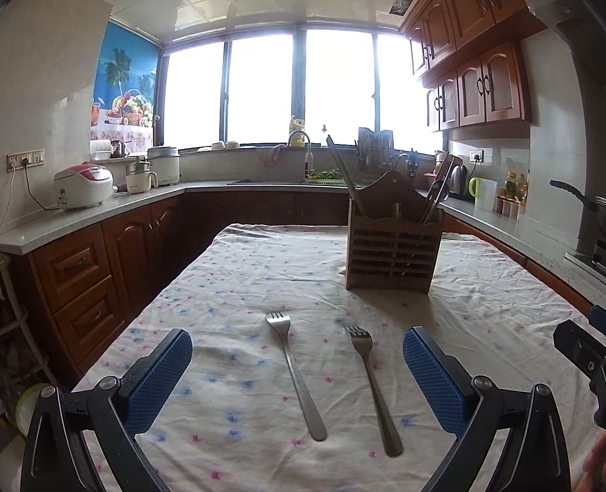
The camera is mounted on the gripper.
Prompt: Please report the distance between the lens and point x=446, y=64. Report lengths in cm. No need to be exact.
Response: 110cm.

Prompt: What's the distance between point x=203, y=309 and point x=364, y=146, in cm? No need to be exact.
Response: 167cm.

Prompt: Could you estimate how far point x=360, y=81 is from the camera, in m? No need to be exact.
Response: 1.83m.

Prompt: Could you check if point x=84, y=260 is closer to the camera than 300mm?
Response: No.

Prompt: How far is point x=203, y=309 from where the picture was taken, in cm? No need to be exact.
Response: 32cm.

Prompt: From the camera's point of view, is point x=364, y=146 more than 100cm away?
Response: Yes.

